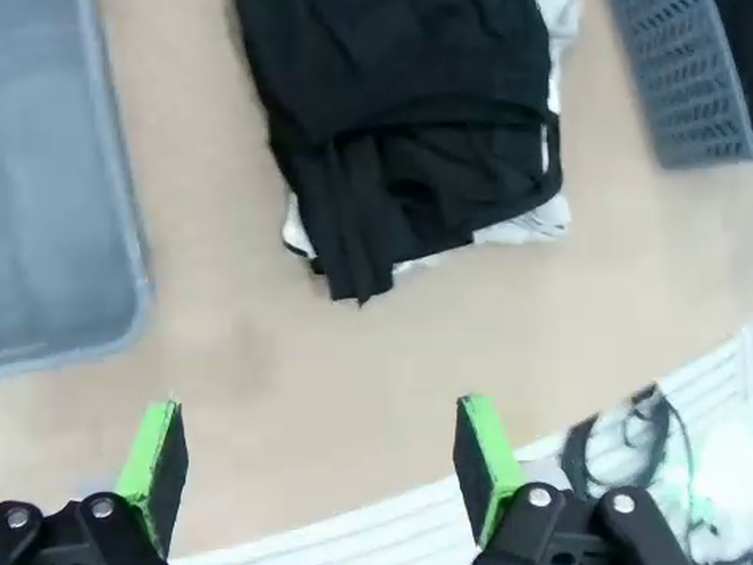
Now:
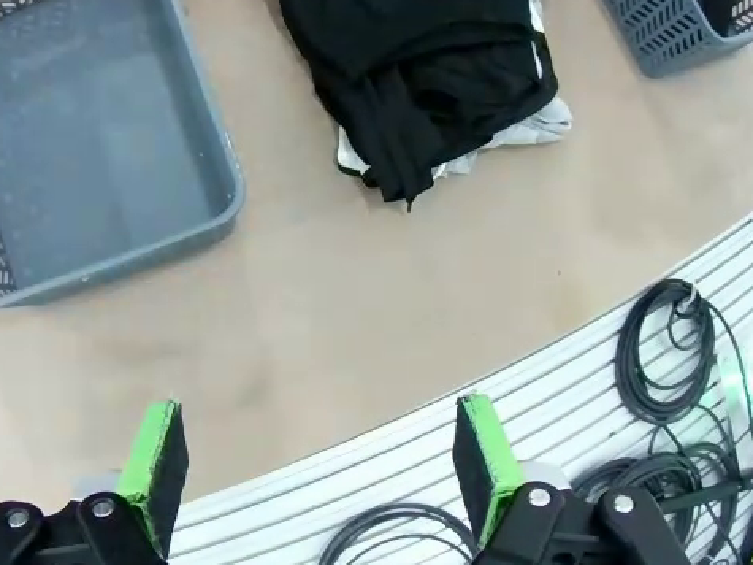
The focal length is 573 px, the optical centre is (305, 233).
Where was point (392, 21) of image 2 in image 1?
[375, 76]
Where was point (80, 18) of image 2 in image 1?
[0, 11]
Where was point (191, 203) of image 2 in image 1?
[100, 266]
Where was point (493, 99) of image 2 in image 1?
[482, 194]
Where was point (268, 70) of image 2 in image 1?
[214, 107]
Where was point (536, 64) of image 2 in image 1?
[542, 156]
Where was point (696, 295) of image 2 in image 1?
[659, 393]
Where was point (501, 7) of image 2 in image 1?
[514, 81]
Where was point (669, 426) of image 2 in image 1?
hidden
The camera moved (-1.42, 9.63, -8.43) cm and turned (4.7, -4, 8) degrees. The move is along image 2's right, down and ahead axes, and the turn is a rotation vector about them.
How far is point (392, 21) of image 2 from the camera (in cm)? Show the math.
Same point in image 1: (375, 76)
Lens distortion: too large to triangulate
Depth ~ 44.7 cm
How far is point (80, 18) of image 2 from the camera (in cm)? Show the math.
Same point in image 1: (0, 11)
Lens distortion: too large to triangulate
Depth ~ 48.6 cm
